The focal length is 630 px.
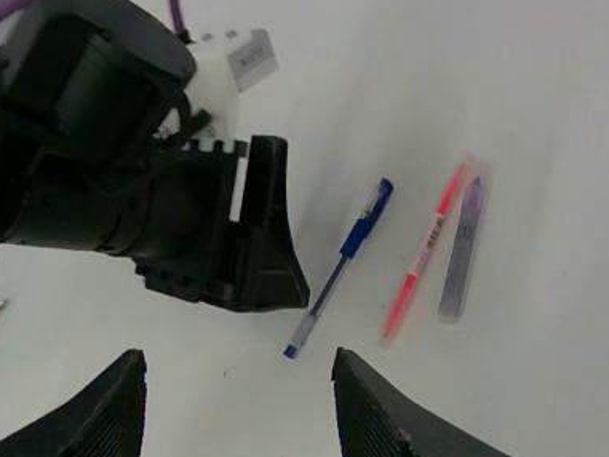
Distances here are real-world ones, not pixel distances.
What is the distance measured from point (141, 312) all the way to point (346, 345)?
19.3 centimetres

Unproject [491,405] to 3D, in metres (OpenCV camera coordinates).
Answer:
(0.107, 0.102, 0.362)

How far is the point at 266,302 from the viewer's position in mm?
373

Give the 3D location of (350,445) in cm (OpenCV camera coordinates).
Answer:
(0.9, 4.4, 12.5)

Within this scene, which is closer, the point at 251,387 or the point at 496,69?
the point at 251,387

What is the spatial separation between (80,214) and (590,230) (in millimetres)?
297

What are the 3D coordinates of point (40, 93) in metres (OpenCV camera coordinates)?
(-0.102, -0.052, 0.237)

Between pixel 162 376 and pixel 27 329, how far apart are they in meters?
0.18

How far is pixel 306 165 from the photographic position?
0.52 meters

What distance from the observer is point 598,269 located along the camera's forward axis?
378mm

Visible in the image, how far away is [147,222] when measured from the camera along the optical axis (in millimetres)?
311

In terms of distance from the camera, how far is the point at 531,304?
384 millimetres

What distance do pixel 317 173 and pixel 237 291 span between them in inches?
7.66

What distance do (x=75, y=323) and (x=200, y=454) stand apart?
19.7 cm

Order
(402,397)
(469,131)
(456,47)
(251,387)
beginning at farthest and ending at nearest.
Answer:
(456,47)
(469,131)
(251,387)
(402,397)

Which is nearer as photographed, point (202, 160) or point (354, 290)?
point (202, 160)

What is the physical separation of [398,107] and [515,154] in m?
0.11

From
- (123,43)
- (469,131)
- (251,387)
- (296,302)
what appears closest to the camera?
(123,43)

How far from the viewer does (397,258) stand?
44.0 cm

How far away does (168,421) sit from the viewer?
0.45 metres

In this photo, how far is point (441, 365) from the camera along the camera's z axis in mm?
387

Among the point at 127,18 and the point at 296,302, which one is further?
the point at 296,302

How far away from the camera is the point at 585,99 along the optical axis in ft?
1.45
